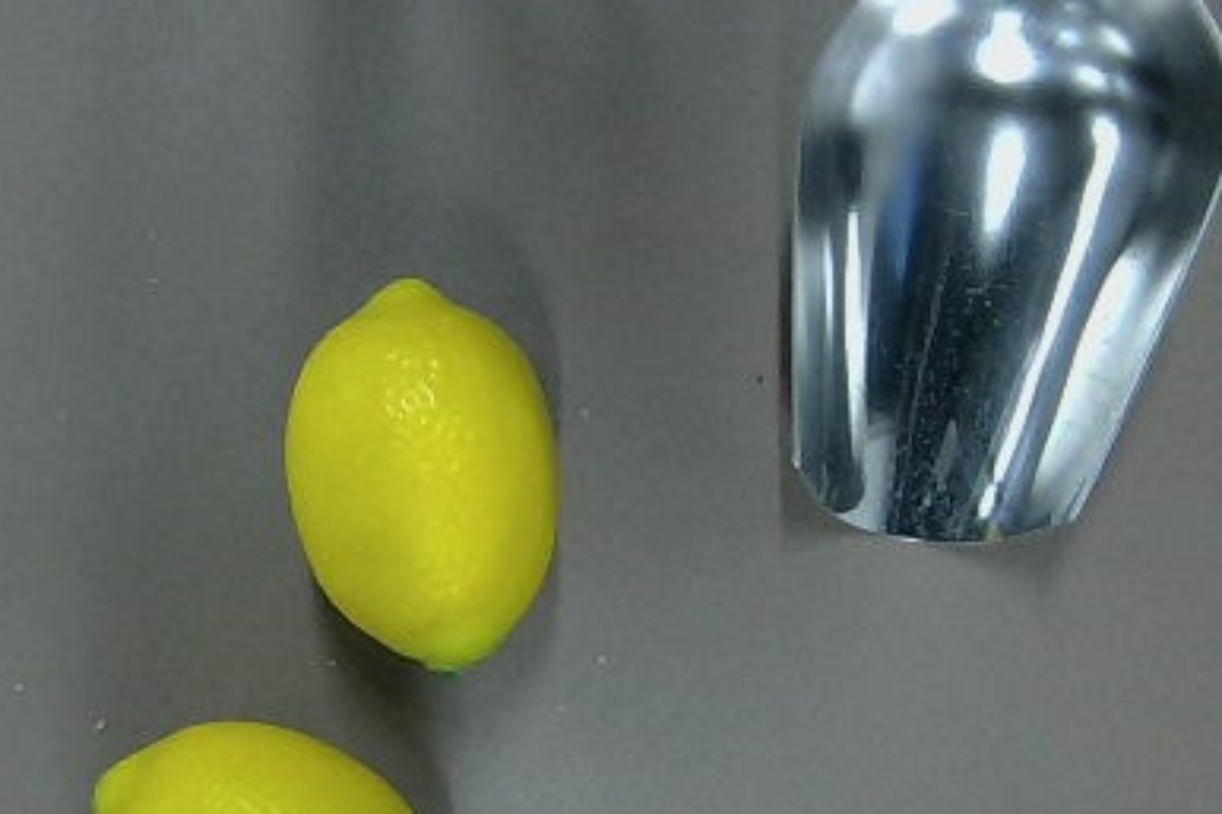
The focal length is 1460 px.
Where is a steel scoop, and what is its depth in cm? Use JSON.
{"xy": [1020, 102], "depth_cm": 34.3}
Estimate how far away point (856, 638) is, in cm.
37.6
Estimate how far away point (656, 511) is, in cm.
38.1
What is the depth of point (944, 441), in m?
0.358
